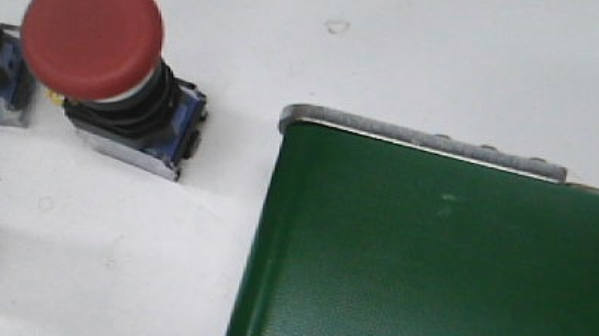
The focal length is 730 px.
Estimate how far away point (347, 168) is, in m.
0.20
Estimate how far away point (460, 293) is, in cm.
19.5
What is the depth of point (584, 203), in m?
0.20
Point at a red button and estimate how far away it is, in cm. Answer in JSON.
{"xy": [91, 30], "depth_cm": 20.0}
